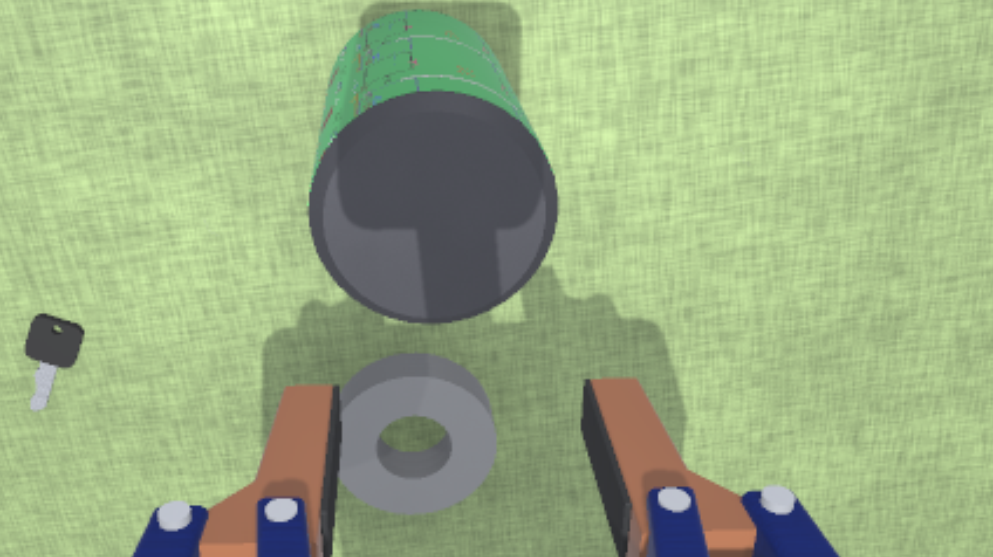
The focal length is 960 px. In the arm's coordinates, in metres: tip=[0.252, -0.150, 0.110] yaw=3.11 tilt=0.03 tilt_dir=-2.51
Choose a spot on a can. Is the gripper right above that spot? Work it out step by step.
Can: at (427, 174)
Where the gripper would land: (434, 227)
Gap right in the picture ≈ -0.002 m
Gap up in the picture ≈ 0.014 m
Picture right, in the arm's axes = (cos(yaw), sin(yaw)) = (cos(3.11), sin(3.11)) = (-1.000, 0.032)
Picture up, in the arm's axes = (-sin(yaw), cos(yaw)) = (-0.032, -1.000)
Move = gap right × picture right + gap up × picture up = -0.002 × (-1.000, 0.032) + 0.014 × (-0.032, -1.000) = (0.002, -0.014) m
New position = tip + move = (0.252, -0.150) + (0.002, -0.014) = (0.254, -0.164) m
Distance to move = √(0.002² + (-0.014)²) = 0.014 m
Lined up (within 0.02 m)? 0.014 < 0.02, so yes
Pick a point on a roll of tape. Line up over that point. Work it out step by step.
Roll of tape: at (425, 469)
Where the gripper would land: (434, 227)
Gap right in the picture ≈ 0.001 m
Gap up in the picture ≈ -0.159 m
Picture right, in the arm's axes = (cos(yaw), sin(yaw)) = (cos(3.11), sin(3.11)) = (-1.000, 0.032)
Picture up, in the arm's axes = (-sin(yaw), cos(yaw)) = (-0.032, -1.000)
Move = gap right × picture right + gap up × picture up = 0.001 × (-1.000, 0.032) + (-0.159) × (-0.032, -1.000) = (0.004, 0.159) m
New position = tip + move = (0.252, -0.150) + (0.004, 0.159) = (0.256, 0.009) m
Distance to move = √(0.004² + 0.159²) = 0.159 m
Lined up to begin with (within 0.02 m)? 0.159 ≥ 0.02, so no
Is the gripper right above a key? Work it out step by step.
Key: at (50, 352)
Where the gripper would land: (434, 227)
Gap right in the picture ≈ -0.151 m
Gap up in the picture ≈ -0.102 m
Picture right, in the arm's axes = (cos(yaw), sin(yaw)) = (cos(3.11), sin(3.11)) = (-1.000, 0.032)
Picture up, in the arm's axes = (-sin(yaw), cos(yaw)) = (-0.032, -1.000)
Move = gap right × picture right + gap up × picture up = -0.151 × (-1.000, 0.032) + (-0.102) × (-0.032, -1.000) = (0.154, 0.097) m
New position = tip + move = (0.252, -0.150) + (0.154, 0.097) = (0.406, -0.053) m
Distance to move = √(0.154² + 0.097²) = 0.182 m
Lined up (within 0.02 m)? 0.182 ≥ 0.02, so no
